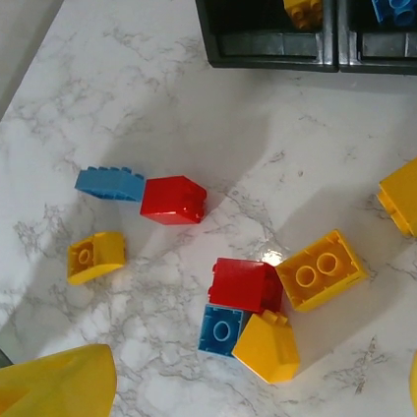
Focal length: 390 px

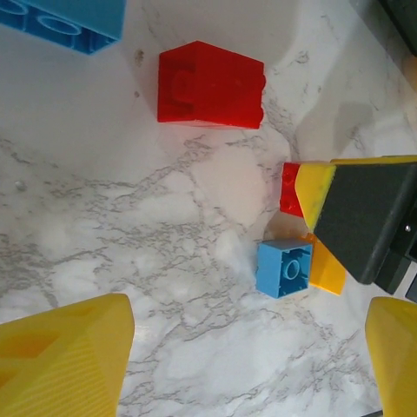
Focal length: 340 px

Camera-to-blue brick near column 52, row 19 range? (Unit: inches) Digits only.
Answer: 4.4
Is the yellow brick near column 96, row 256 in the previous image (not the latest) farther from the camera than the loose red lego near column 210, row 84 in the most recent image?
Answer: Yes
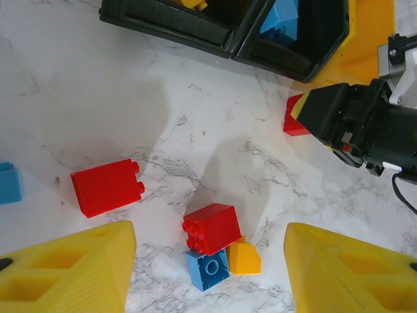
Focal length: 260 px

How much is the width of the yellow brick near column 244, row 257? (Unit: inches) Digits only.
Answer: 1.2
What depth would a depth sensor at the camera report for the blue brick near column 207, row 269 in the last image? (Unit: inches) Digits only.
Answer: 8.9
